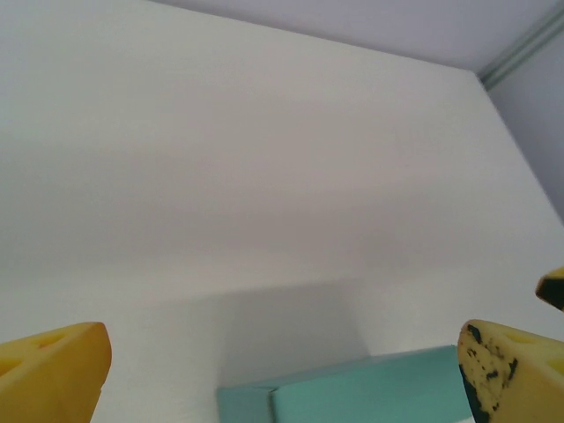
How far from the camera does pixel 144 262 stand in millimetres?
279

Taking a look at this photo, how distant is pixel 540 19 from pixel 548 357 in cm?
79.0

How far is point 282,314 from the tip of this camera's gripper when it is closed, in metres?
0.222

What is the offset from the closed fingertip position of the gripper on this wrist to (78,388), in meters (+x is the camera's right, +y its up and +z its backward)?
(-0.050, -0.008, 0.012)

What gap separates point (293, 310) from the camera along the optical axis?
313mm

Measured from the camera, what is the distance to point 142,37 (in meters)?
0.383

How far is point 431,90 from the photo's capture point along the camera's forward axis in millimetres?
599

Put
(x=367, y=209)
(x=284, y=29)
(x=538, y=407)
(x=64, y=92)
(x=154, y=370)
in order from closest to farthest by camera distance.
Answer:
(x=538, y=407)
(x=154, y=370)
(x=64, y=92)
(x=367, y=209)
(x=284, y=29)

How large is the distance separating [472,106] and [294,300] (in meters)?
0.548

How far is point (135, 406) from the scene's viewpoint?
234 mm

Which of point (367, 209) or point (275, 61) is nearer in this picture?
point (367, 209)

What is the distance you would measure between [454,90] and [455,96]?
17mm

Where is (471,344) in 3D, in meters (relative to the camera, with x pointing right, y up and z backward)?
(0.049, -0.034, -0.087)

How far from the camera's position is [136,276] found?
0.891ft

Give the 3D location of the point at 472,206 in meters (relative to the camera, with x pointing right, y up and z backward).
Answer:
(0.280, 0.007, -0.496)

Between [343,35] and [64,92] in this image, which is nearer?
[64,92]

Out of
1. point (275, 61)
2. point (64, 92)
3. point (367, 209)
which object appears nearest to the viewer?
point (64, 92)

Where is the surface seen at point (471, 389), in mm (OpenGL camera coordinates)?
(49, -45, -87)

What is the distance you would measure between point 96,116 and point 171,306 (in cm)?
18.9

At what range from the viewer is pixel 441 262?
420mm

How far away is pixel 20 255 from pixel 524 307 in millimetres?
551

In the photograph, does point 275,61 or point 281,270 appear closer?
point 281,270

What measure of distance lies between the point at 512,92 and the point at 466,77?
100 millimetres

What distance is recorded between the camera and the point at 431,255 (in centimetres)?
41.7

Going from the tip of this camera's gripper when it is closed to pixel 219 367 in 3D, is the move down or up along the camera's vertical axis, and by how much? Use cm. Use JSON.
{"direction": "down", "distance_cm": 8.6}

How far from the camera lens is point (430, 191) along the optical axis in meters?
0.471

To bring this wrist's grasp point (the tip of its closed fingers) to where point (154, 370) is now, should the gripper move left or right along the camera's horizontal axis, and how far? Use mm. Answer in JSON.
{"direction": "left", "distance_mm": 92}
